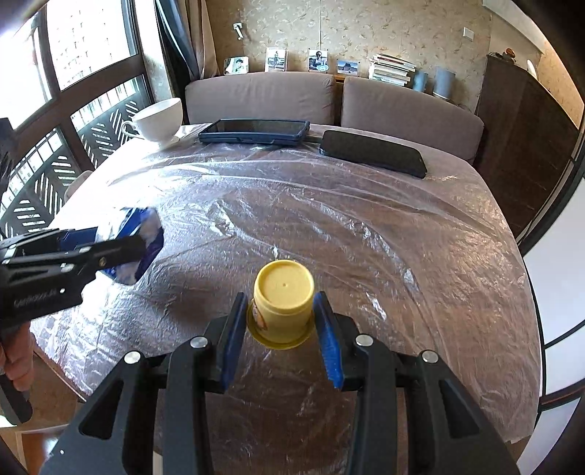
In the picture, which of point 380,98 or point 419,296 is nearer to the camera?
point 419,296

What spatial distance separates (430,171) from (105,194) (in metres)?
0.457

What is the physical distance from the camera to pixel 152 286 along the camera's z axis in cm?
16.1

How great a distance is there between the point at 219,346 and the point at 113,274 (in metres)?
0.092

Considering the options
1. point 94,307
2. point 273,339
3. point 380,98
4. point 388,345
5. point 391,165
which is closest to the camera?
point 273,339

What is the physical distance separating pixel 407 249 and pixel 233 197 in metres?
0.170

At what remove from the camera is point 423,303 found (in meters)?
0.142

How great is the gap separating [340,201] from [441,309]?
13.3 centimetres

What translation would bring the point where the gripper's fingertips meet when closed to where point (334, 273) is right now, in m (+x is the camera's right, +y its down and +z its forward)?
(0.037, -0.017, 0.033)

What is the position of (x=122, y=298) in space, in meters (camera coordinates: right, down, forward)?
(-0.137, 0.044, 0.154)

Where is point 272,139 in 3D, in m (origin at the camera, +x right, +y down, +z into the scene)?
(-0.013, -0.139, 0.268)

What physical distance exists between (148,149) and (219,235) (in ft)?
0.873

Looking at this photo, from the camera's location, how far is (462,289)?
14.4 cm

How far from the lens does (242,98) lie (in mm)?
1091

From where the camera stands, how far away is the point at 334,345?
76mm

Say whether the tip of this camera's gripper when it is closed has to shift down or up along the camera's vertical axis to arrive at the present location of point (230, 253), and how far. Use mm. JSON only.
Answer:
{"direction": "up", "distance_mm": 32}

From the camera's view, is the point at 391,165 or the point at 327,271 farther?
the point at 391,165

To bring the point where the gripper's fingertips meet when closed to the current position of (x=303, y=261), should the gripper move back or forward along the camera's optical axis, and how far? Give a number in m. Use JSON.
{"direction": "forward", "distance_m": 0.041}

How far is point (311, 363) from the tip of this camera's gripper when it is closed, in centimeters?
4.0

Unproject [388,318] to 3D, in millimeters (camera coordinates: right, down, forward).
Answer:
(73, 49, 139)

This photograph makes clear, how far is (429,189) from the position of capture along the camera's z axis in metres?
0.219

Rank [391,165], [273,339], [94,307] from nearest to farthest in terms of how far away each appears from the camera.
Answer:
[273,339] → [94,307] → [391,165]

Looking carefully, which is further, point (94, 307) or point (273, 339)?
point (94, 307)

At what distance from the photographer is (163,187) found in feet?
0.779

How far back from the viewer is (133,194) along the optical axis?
0.237 metres

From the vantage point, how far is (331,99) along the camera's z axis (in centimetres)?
102.3

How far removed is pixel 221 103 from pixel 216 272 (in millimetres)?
1347
